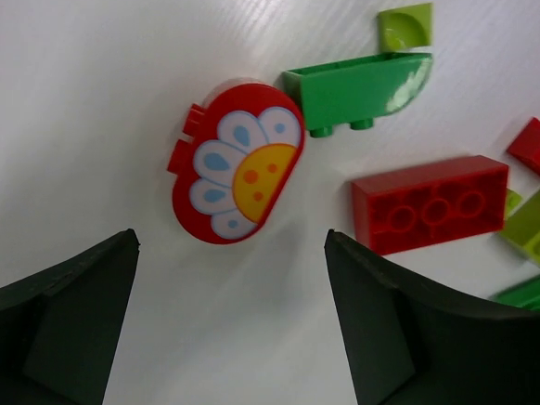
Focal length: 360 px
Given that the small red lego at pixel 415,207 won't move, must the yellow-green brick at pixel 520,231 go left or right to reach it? Left
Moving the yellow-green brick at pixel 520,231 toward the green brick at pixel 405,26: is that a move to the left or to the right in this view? Left
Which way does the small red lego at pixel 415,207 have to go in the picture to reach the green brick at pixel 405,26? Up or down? Up
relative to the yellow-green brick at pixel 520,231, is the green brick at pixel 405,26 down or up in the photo Up
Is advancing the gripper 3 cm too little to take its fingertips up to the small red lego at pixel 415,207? No
